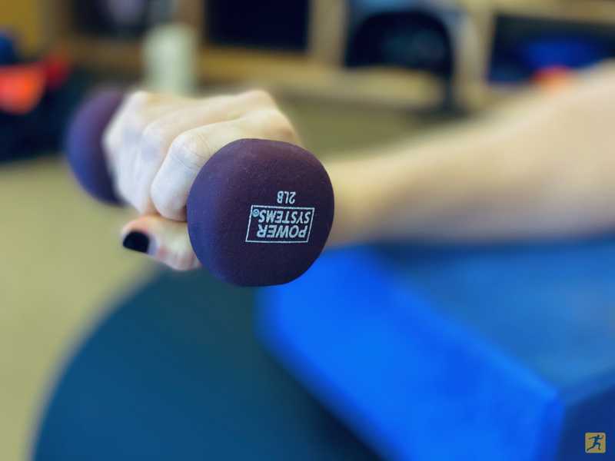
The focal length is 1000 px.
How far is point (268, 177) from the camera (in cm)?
44.3
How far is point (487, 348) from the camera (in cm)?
59.9
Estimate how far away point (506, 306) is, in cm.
65.5
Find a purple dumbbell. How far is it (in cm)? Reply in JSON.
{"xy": [230, 200], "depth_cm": 44.0}
